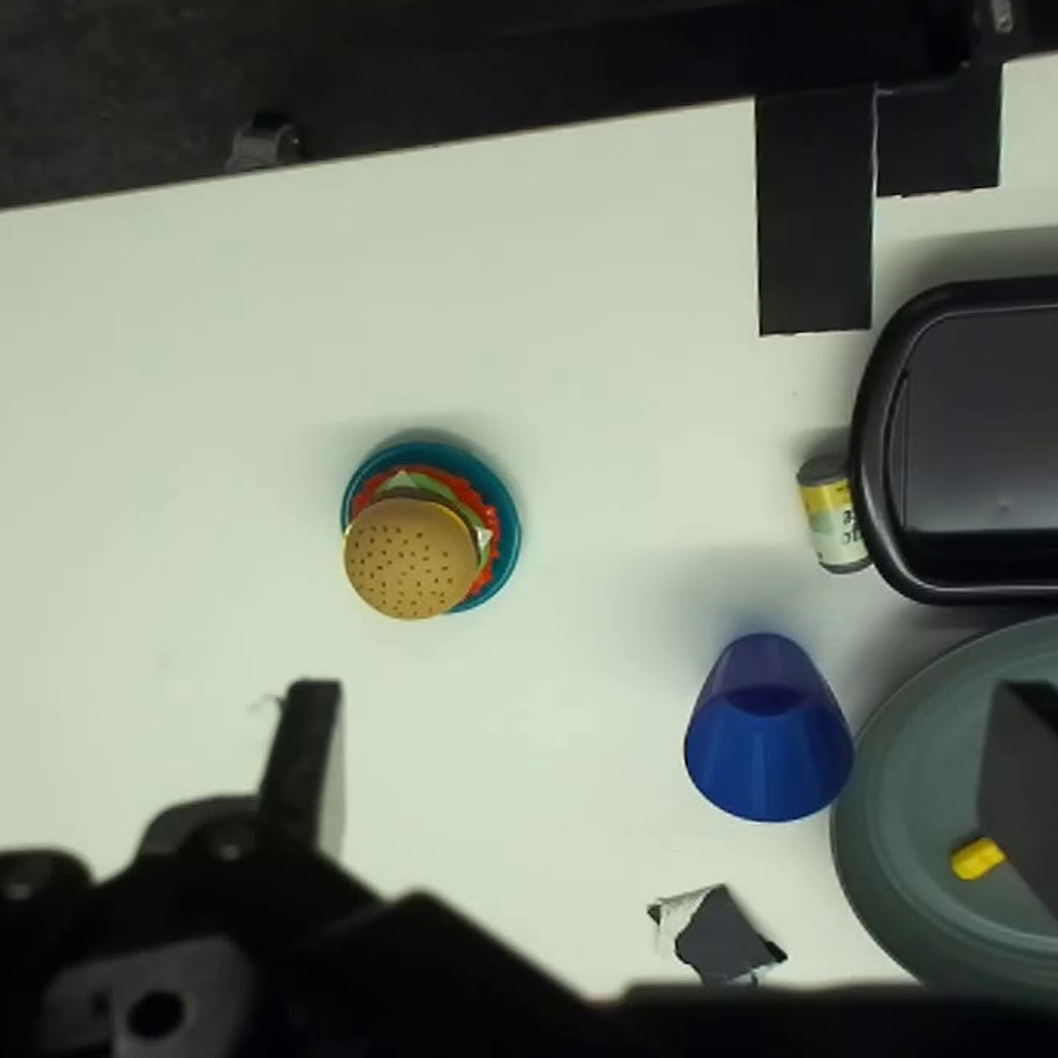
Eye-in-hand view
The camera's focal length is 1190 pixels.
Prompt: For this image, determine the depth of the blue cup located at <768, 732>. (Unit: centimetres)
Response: 56.5 centimetres.

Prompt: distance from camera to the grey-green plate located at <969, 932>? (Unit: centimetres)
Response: 66.2 centimetres.

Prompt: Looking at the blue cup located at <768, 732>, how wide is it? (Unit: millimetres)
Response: 79 millimetres.

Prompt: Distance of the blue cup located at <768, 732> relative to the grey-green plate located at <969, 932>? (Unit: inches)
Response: 8.3 inches.

